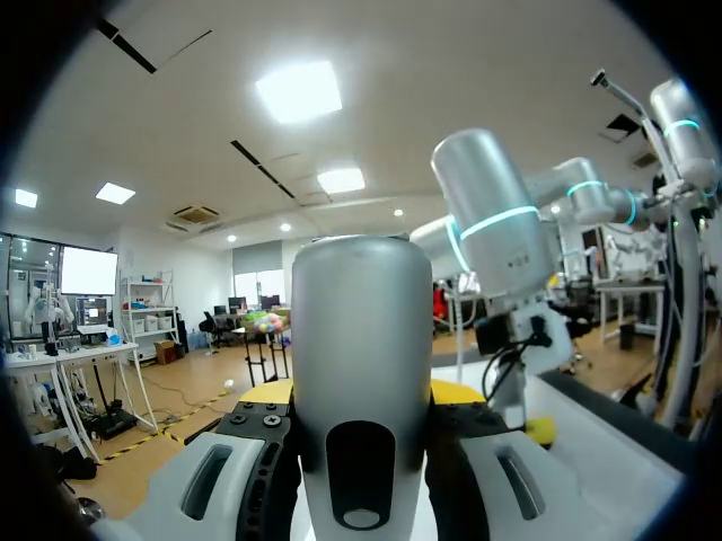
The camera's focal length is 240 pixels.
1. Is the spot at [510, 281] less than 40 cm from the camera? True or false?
True.
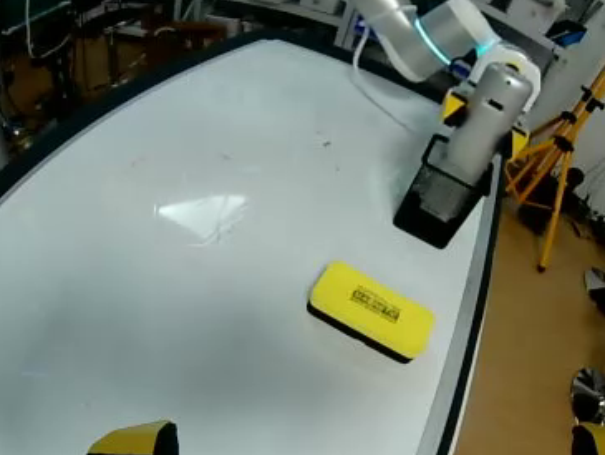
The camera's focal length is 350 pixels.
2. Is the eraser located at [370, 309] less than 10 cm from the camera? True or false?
False.
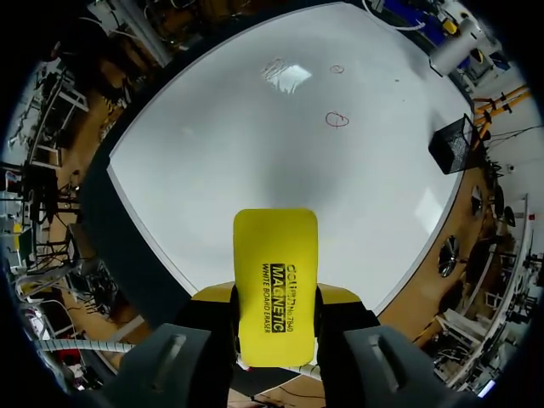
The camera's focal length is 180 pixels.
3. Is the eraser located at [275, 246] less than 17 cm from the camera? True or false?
True.
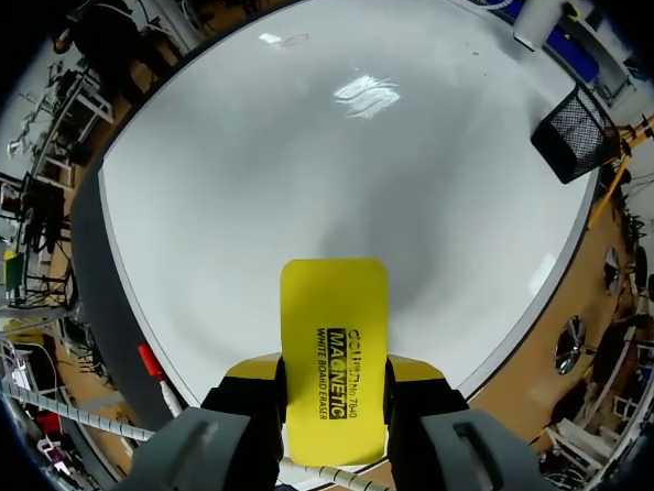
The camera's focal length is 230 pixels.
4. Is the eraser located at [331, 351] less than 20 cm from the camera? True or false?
True.
